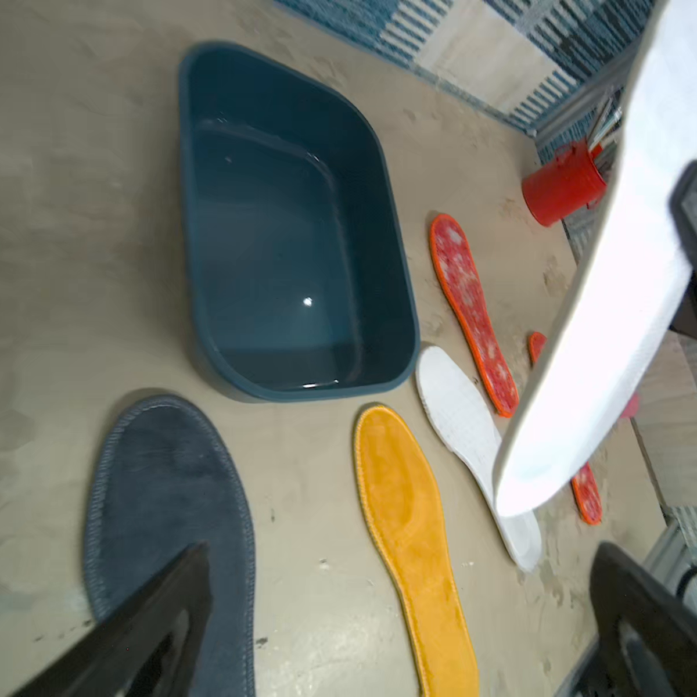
* **end effector tip to the white insole @ 458,412 distance:** 31.4 cm.
